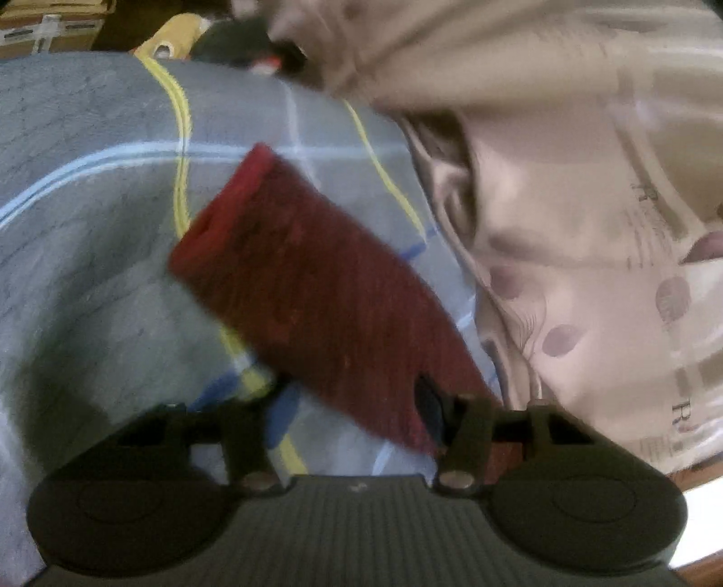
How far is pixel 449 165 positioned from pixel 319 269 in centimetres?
29.6

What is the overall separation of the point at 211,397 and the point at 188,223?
7.4 cm

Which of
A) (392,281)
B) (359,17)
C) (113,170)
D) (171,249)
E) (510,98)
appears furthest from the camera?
(359,17)

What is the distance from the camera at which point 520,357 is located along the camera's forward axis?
1.654ft

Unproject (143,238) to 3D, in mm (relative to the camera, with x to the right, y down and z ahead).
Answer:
(-83, -24, 109)

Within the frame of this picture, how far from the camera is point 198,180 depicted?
0.443ft

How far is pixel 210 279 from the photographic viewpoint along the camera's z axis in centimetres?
13.3

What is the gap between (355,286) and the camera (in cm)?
19.8

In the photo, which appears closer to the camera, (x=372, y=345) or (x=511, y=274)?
(x=372, y=345)

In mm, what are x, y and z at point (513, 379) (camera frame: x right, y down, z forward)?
(237, 121, 473)

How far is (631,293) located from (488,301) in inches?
10.90

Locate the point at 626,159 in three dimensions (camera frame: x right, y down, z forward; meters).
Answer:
(0.405, -0.213, 0.358)

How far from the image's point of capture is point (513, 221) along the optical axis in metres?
0.375

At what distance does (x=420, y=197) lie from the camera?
0.374 m

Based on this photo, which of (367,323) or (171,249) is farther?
(367,323)

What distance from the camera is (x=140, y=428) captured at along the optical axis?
0.072 m

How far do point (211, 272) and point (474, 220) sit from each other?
34.6 centimetres

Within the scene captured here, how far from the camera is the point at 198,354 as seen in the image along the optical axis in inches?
4.90

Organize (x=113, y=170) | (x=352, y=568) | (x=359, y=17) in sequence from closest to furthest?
(x=352, y=568) < (x=113, y=170) < (x=359, y=17)

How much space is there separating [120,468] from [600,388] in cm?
65.3

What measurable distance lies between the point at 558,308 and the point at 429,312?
35.9 cm

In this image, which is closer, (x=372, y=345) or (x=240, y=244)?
(x=240, y=244)

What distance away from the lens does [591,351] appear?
19.25 inches
